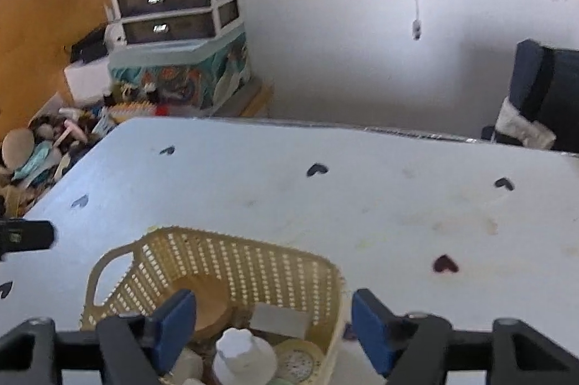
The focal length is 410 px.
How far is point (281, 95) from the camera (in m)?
1.378
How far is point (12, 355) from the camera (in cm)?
7.1
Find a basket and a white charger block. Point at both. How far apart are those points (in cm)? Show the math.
Basket: at (257, 271), depth ~ 34.6 cm
White charger block: at (269, 318), depth ~ 33.3 cm
Gap across the image ~ 4.0 cm
Depth gap = 34.6 - 33.3 = 1.3 cm
Total distance = sqrt(gap across the image**2 + depth gap**2) = sqrt(4.0**2 + 1.3**2) = 4.2 cm
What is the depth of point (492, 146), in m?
0.546
